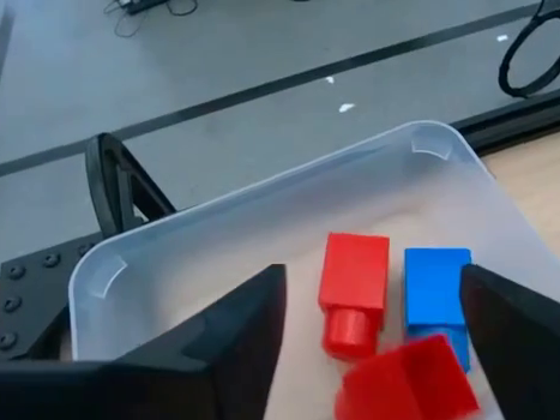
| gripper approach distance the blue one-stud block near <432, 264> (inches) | 3 |
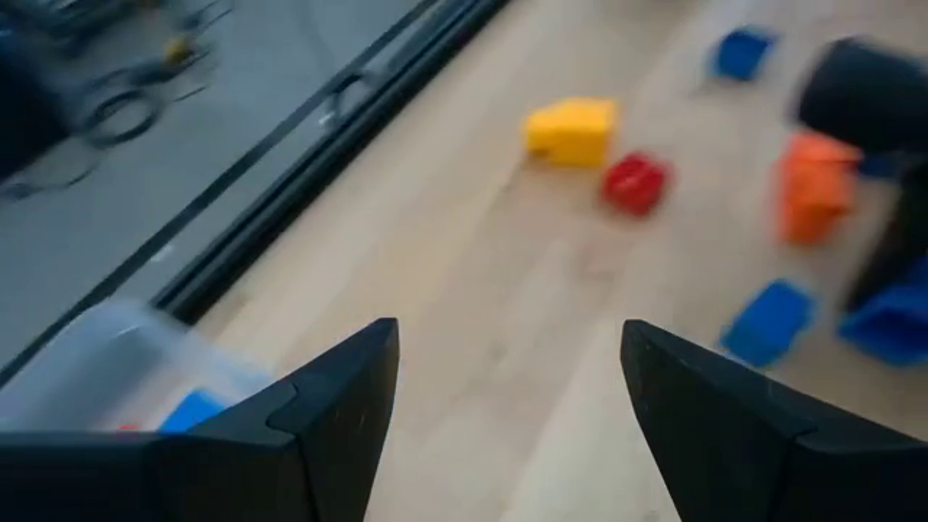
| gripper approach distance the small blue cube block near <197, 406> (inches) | 3 |
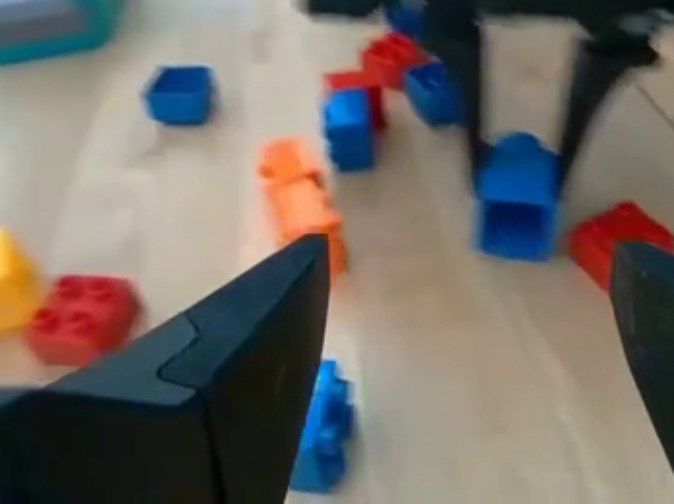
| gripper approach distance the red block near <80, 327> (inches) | 4 |
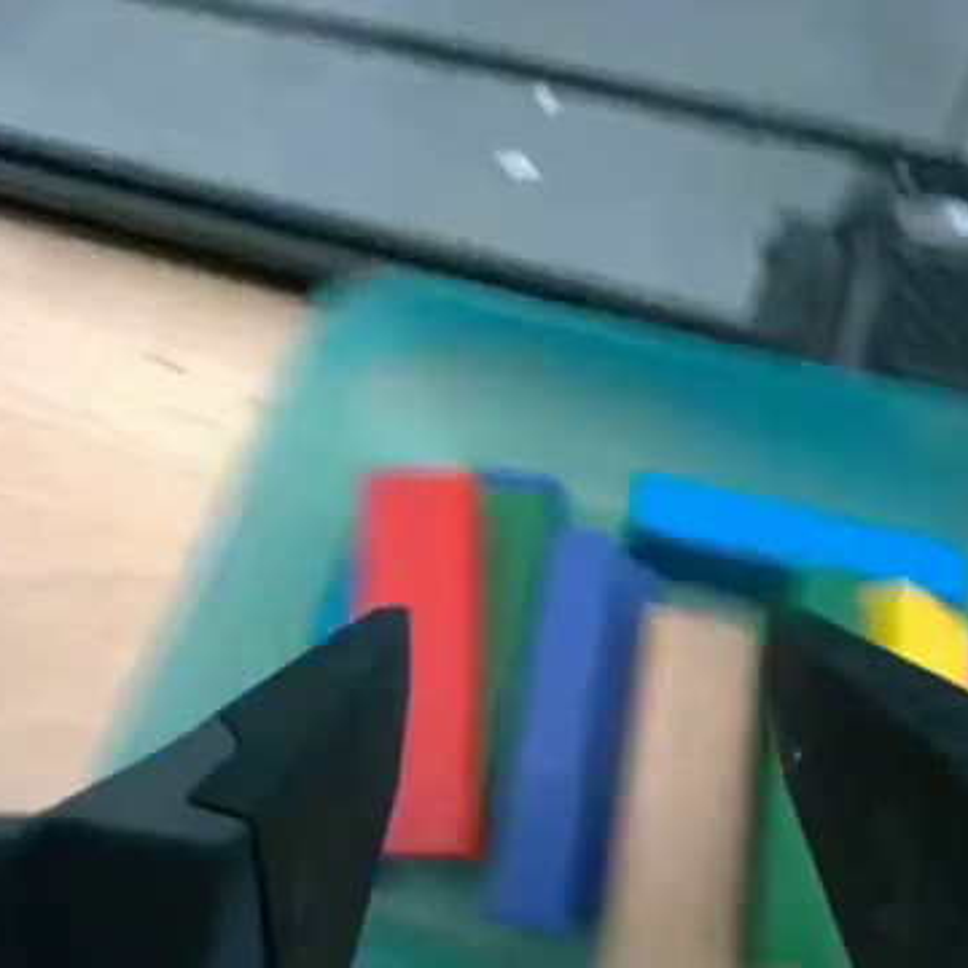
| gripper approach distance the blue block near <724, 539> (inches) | 3 |
